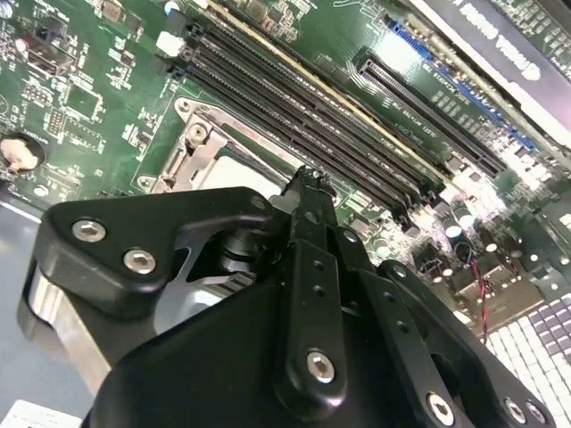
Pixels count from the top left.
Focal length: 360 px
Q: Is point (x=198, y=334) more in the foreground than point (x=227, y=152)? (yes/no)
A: yes
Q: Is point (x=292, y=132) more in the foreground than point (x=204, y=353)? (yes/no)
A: no
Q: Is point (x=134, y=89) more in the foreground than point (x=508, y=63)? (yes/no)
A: no
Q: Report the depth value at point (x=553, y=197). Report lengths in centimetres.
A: 18.9 cm
